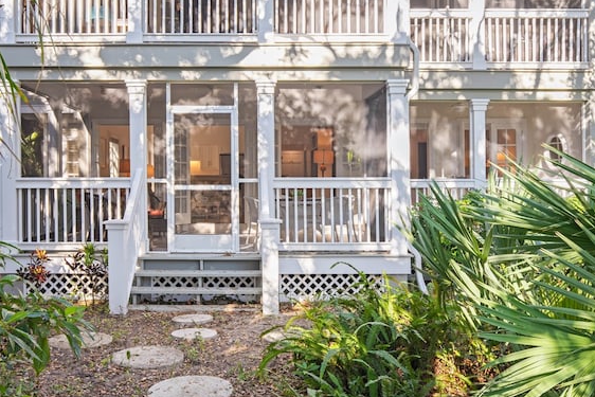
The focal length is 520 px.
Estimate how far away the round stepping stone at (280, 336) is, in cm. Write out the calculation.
Endpoints: (262, 339), (298, 332)
Real span: about 37.1 cm
Span in pixels = sqrt((298 - 262)^2 + (339 - 332)^2) = 37 px
Distance from the camera = focal length * real span / span in pixels = 520 * 37.1 / 37 = 521.4 cm
